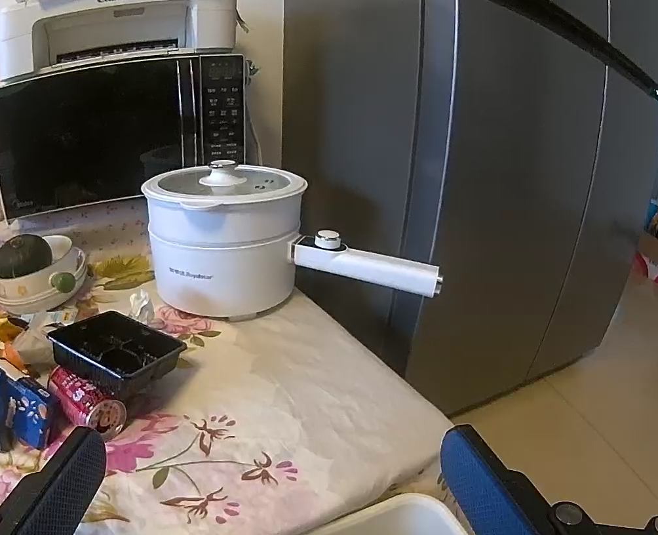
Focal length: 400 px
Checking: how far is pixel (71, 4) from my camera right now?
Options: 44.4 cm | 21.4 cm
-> 44.4 cm
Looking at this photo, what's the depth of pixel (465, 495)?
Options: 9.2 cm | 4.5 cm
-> 9.2 cm
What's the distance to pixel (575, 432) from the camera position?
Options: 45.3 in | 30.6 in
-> 30.6 in
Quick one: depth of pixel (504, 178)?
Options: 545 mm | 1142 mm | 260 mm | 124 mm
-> 545 mm
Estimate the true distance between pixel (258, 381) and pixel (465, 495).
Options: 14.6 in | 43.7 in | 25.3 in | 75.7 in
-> 14.6 in
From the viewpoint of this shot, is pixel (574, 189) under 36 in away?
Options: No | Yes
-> Yes
